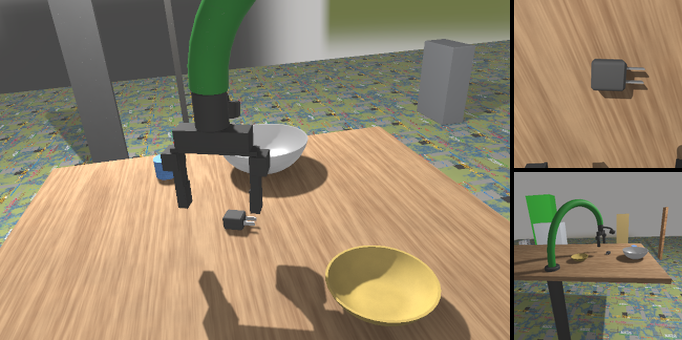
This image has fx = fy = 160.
**Question:** Between the charger located at <610, 75> and pixel <602, 104>, what's the distance? Measure in cm. A rough figure will do. Tell me briefly.
**Answer:** It's about 4 cm.

**Question:** At what distance from the camera does pixel <557, 128> appear? Measure in cm. A rough figure will do. Tell me briefly.
**Answer:** Roughly 18 cm from the viewpoint.

**Question:** Is the charger located at <610, 75> at less than 30 cm from the camera?
**Answer:** Yes.

**Question:** What depth does the camera see pixel <587, 82> at? Measure in cm. A rough figure will do. Tell me briefly.
**Answer:** About 17 cm.

**Question:** Quick check: how far is pixel <636, 8> from pixel <587, 82>? Measure in cm. A rough figure will do. Tell me briefly.
**Answer:** roughly 8 cm

**Question:** Say the depth of pixel <531, 31>. Measure in cm. A rough figure will do. Tell me briefly.
**Answer:** 16 cm, roughly.

